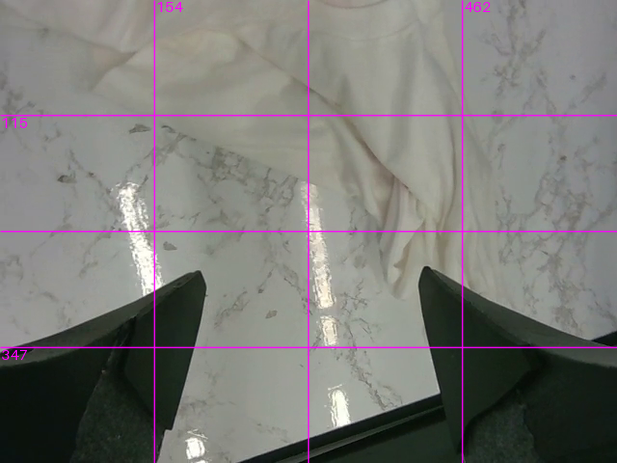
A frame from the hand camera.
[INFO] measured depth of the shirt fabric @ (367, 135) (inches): 12.1
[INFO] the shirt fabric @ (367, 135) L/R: right
